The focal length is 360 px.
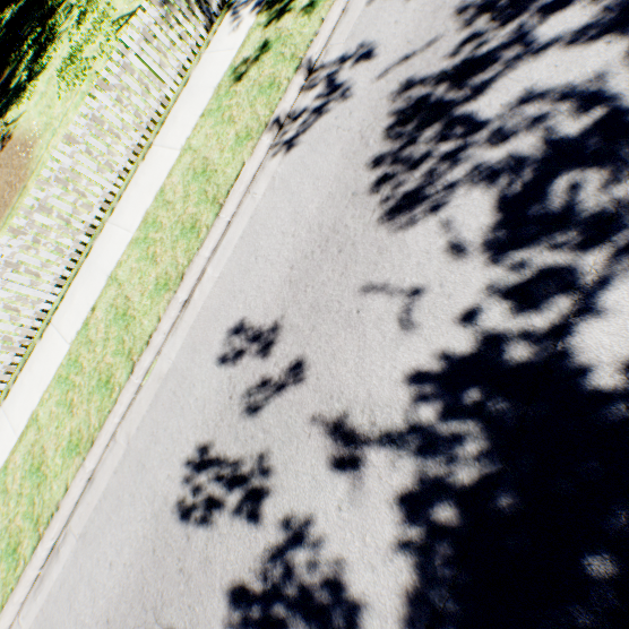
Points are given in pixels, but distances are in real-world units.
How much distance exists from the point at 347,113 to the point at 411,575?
5164 mm

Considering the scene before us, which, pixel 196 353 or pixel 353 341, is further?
pixel 196 353

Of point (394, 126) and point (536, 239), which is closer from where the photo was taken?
point (536, 239)

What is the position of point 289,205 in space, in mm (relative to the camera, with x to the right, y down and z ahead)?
(-347, -1495, 4871)

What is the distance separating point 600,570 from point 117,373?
5733mm

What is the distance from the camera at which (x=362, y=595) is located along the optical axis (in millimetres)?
3090

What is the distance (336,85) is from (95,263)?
5346mm

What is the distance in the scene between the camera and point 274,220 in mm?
4931

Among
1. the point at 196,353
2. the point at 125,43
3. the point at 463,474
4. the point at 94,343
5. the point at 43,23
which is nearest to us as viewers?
the point at 463,474

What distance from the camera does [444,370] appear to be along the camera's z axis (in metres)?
3.27

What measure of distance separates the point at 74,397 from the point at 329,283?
15.2 ft

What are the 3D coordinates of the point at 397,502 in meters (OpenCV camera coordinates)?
(0.71, 1.59, 3.15)

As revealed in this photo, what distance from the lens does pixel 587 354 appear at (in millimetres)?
2780

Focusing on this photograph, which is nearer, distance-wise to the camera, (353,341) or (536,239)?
(536,239)

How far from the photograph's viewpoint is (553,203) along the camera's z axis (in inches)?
126

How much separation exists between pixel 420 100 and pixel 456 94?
1.39 ft

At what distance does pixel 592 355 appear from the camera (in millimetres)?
2764

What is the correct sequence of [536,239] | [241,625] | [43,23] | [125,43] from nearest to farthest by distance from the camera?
[536,239]
[241,625]
[125,43]
[43,23]

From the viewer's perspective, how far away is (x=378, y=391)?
3507 mm

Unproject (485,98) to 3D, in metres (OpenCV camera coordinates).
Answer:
(1.87, -2.35, 3.83)

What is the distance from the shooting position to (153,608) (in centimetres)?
407

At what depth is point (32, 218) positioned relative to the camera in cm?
649

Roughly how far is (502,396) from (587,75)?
125 inches
